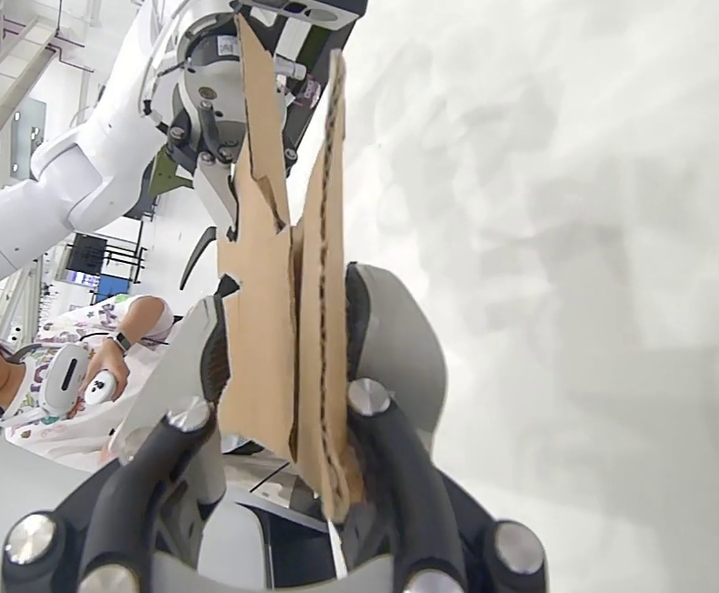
Q1. Need to know if point column 489, row 73 is further from the camera than point column 611, row 425. Return a boolean.
A1. true

Q2. Tell me the distance from the viewpoint to point column 650, row 243. Answer in centimeters.
A2. Looks like 23.1 cm.

Q3. Does point column 163, row 108 lie farther from the camera than point column 19, row 88? Return a boolean.
A3. false

Q4. Which one's further back, point column 634, row 201 or point column 86, row 174?
A4. I'd go with point column 86, row 174.

Q5. distance from point column 489, row 73 to point column 611, row 425? Answer in centimeters.
A5. That's roughly 26.8 cm.

